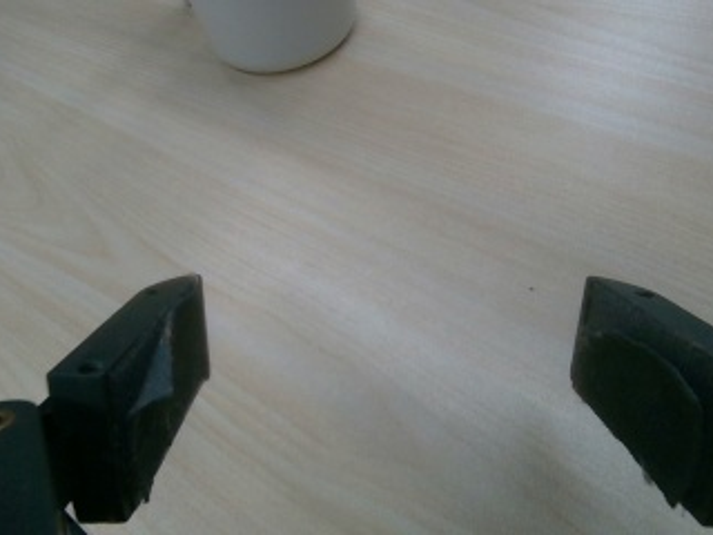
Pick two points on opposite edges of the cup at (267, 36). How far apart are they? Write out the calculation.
True size ~ 6.0 cm
Endpoints: (206, 36), (346, 36)
Size in pixels = 346 - 206 = 140 px
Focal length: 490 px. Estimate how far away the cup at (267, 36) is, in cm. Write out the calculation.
Distance from the camera = focal length * true size / size in pixels = 490 * 6.0 / 140 = 21.0 cm
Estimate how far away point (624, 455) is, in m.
0.116
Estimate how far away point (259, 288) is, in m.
0.156
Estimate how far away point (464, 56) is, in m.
0.201
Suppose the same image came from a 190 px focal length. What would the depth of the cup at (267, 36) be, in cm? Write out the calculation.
Distance from the camera = focal length * true size / size in pixels = 190 * 6.0 / 140 = 8.1 cm
